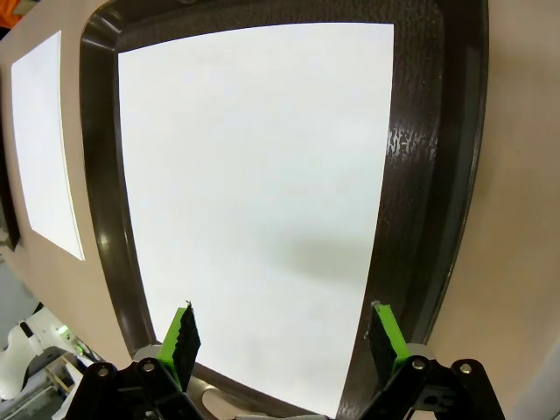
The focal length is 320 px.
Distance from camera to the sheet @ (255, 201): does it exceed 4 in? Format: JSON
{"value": true}
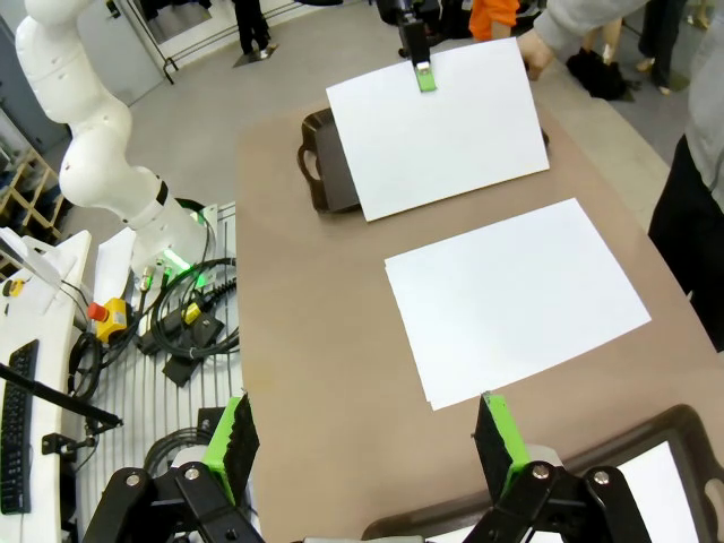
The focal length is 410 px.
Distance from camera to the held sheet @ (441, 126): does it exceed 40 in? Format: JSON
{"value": false}
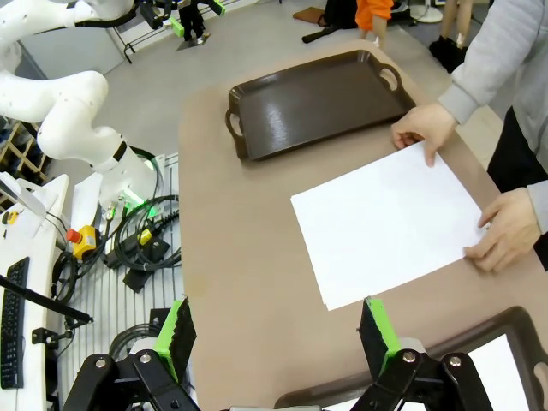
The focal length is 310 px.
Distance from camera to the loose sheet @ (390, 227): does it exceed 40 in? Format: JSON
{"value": false}
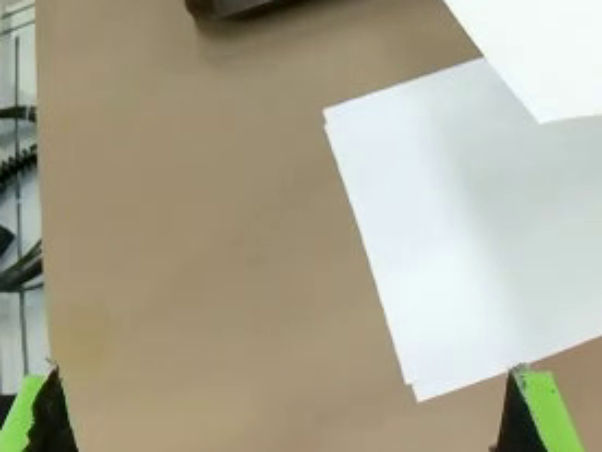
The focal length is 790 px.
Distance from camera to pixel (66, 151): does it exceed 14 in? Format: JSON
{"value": true}
